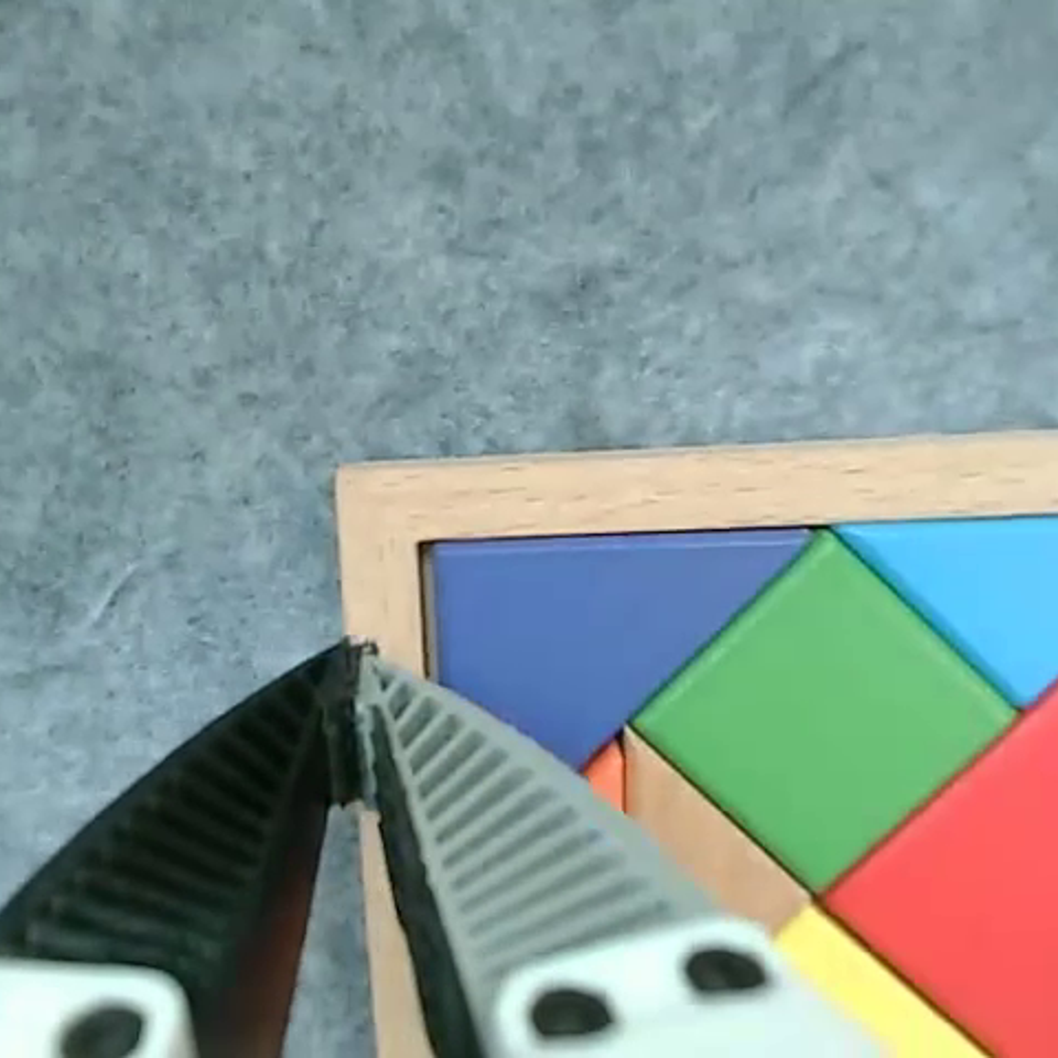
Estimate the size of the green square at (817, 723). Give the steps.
True size ≈ 3.5 cm
Endpoints: (729, 812), (921, 620)
Size in the image = √((921 − 729)² + (812 − 620)²) = 272 px
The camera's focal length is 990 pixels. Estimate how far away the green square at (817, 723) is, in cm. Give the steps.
Distance = focal length × true size ÷ size in the image = 990 × 3.5 ÷ 272 = 12.7 cm
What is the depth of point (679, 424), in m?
0.134
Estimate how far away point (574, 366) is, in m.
0.134
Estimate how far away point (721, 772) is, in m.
0.133
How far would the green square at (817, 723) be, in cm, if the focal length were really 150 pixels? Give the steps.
Distance = focal length × true size ÷ size in the image = 150 × 3.5 ÷ 272 = 1.9 cm
